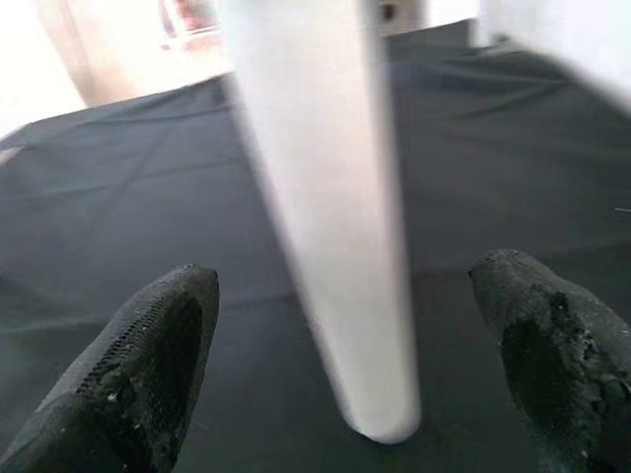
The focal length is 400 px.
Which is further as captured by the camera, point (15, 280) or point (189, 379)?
point (15, 280)

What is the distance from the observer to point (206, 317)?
3.49 inches

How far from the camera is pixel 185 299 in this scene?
80mm

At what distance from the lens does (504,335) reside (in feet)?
0.274

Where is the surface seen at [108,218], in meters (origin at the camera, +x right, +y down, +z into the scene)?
(-0.212, -0.014, 0.408)

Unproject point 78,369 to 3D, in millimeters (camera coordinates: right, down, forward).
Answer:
(-37, 21, 61)

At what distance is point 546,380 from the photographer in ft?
0.228

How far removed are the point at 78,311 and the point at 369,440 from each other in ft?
0.765

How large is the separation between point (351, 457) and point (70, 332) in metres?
0.215

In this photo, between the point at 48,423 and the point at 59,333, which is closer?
the point at 48,423

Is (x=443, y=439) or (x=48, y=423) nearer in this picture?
(x=48, y=423)

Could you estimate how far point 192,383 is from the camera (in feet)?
0.256

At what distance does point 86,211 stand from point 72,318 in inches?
6.96

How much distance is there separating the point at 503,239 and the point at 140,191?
36.6 centimetres

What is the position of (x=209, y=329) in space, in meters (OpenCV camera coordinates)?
(-0.024, 0.022, 0.089)

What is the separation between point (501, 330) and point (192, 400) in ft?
0.214

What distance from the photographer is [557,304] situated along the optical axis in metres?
0.069

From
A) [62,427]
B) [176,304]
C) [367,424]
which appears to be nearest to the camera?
[62,427]

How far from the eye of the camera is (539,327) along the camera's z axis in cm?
7.1

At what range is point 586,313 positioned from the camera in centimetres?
6.6

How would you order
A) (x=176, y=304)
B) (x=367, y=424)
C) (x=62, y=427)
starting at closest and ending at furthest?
(x=62, y=427)
(x=176, y=304)
(x=367, y=424)

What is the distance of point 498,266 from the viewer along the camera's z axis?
0.091 m
